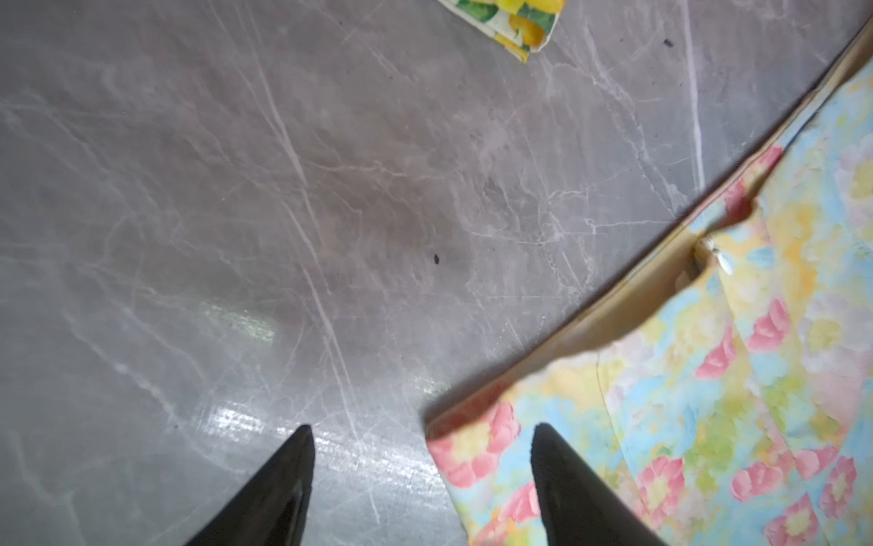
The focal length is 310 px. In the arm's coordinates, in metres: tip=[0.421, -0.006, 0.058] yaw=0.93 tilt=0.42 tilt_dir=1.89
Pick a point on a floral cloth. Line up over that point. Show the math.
Floral cloth: pixel (704, 385)
Going straight down, the gripper lands at: (397, 375)
Offset right in the image ~ 0.178 m
Offset up in the image ~ -0.024 m
Image right, in the arm's axes = (cos(yaw), sin(yaw)) = (cos(0.93), sin(0.93)) = (0.598, 0.802)
Image up, in the arm's axes = (-sin(yaw), cos(yaw)) = (-0.802, 0.598)
Move = offset right * image right + offset up * image up = 0.178 * (0.598, 0.802) + (-0.024) * (-0.802, 0.598) = (0.126, 0.128) m
Goal = tip + move = (0.421, -0.006) + (0.126, 0.128) = (0.547, 0.122) m
Length of the move = sqrt(0.126**2 + 0.128**2) = 0.180 m
Lined up before moving (within 0.02 m)? 0.180 >= 0.02, so no
